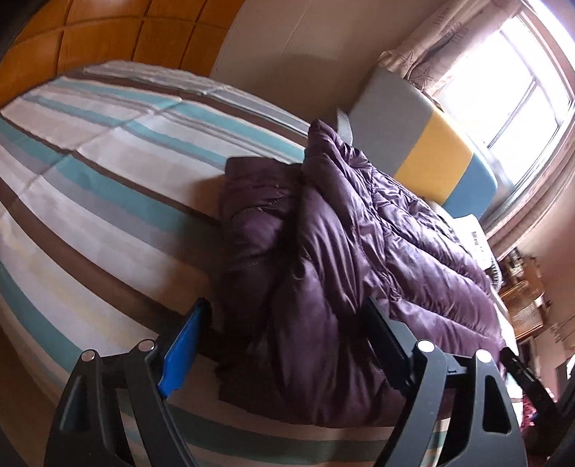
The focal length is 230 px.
In this photo, of the surface at x=314, y=141 and the jacket located at x=322, y=253, the one closer to the camera is the jacket located at x=322, y=253.
In this photo, of the surface at x=338, y=213 and the surface at x=456, y=175, the one closer to the camera is the surface at x=338, y=213.
In this photo, of the surface at x=401, y=218 and the surface at x=298, y=180, the one closer to the camera is the surface at x=298, y=180.
In this photo, of the surface at x=240, y=427 and the surface at x=465, y=207, the one closer to the camera is the surface at x=240, y=427.
